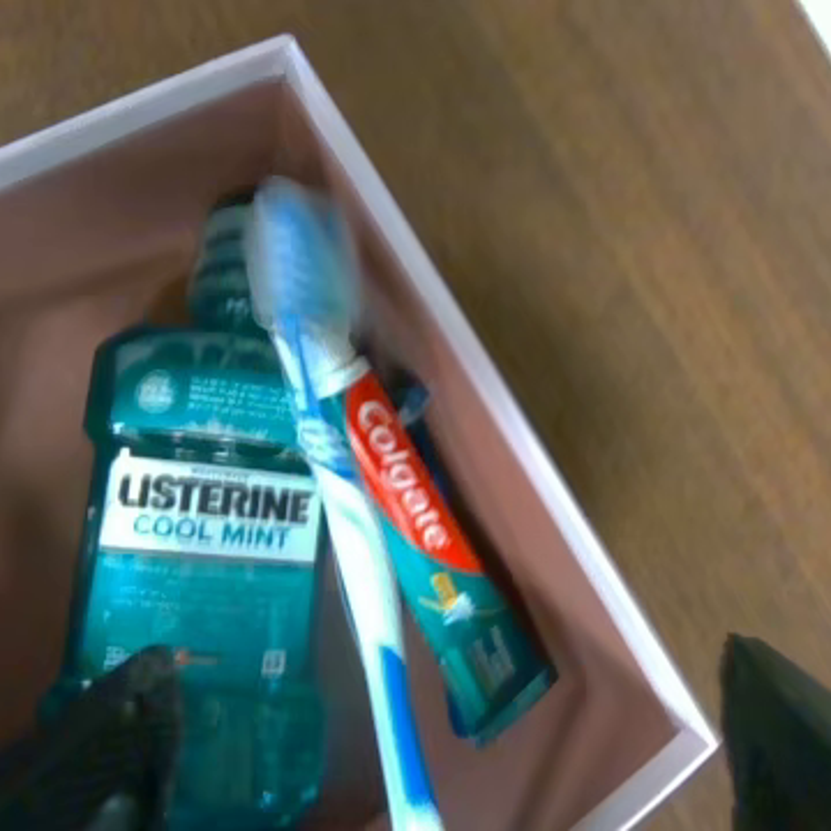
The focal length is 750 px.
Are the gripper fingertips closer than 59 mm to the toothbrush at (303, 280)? No.
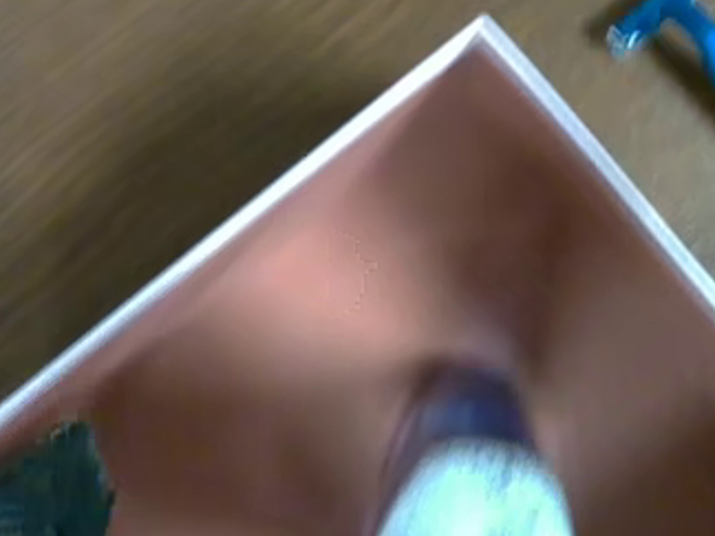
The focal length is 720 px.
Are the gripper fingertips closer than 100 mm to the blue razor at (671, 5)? No.
